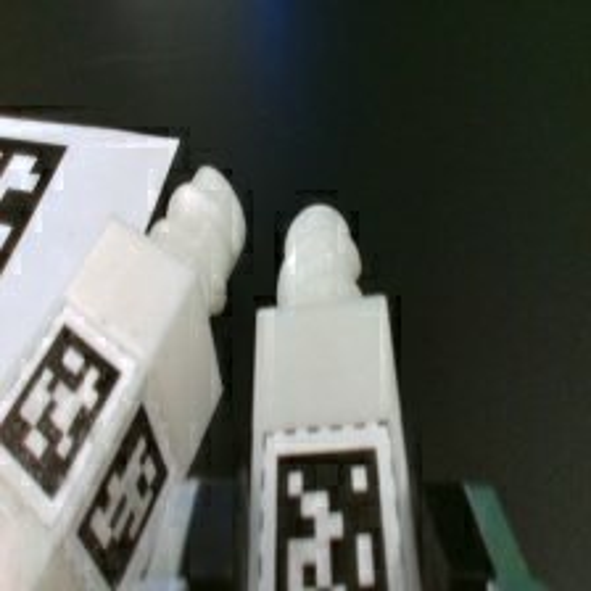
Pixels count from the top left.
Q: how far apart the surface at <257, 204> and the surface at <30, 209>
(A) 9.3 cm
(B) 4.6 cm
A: A
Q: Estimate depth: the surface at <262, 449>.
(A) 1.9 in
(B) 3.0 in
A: B
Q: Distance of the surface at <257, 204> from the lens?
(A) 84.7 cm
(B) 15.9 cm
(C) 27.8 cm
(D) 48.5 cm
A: B
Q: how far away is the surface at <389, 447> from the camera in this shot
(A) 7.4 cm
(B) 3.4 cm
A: A
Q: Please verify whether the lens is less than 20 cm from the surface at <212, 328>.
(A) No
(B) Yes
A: B
